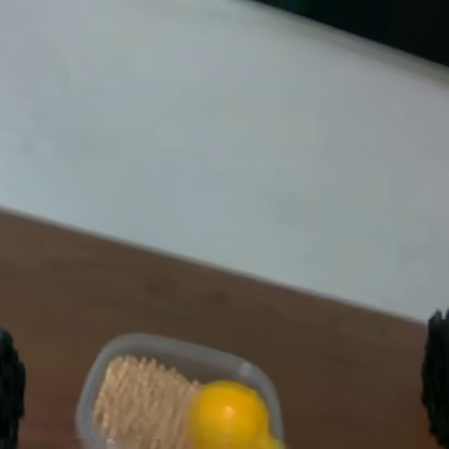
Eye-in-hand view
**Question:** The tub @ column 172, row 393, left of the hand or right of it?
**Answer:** Left

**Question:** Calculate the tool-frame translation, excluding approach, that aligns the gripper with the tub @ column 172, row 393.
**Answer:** 1.4in to the left, then 8.0in down

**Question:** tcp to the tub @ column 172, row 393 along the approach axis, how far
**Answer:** ~7.1in

